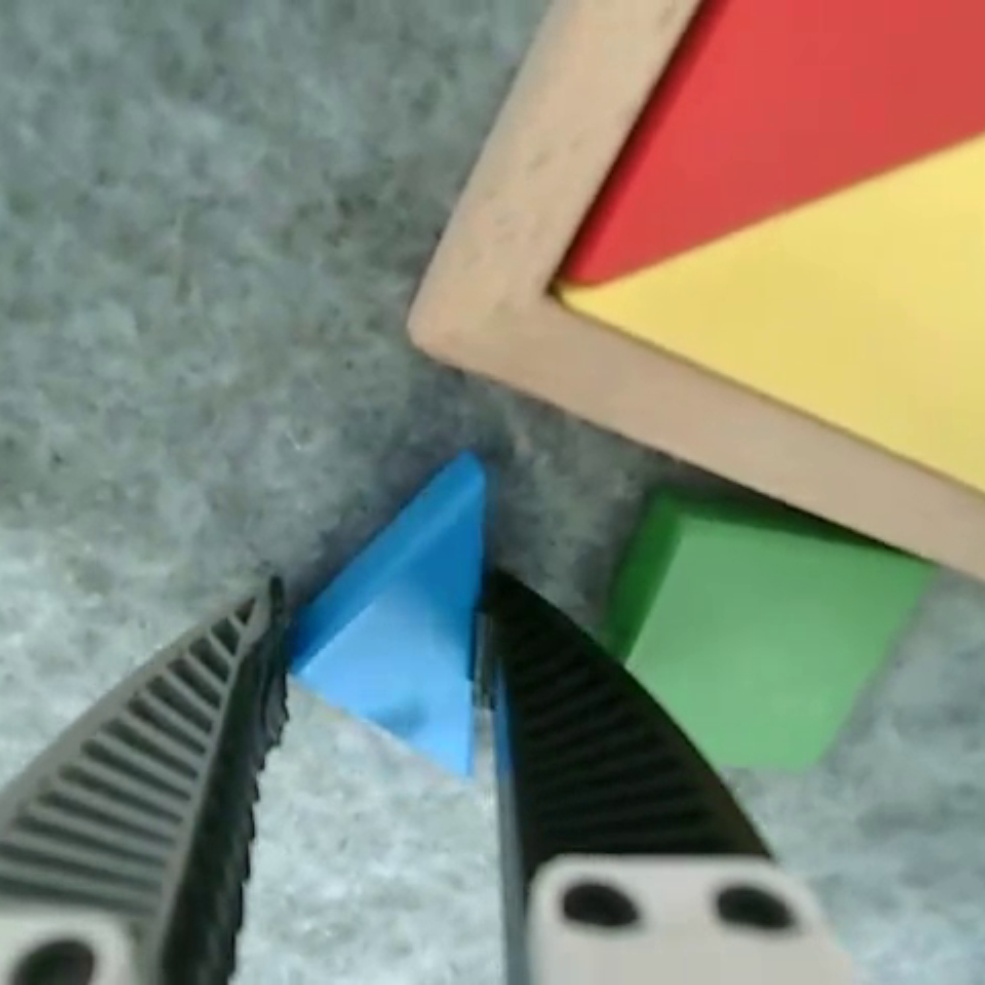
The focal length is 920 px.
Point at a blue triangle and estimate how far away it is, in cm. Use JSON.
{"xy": [403, 626], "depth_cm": 11.2}
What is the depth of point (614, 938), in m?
0.069
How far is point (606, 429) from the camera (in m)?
0.110
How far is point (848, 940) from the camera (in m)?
0.163
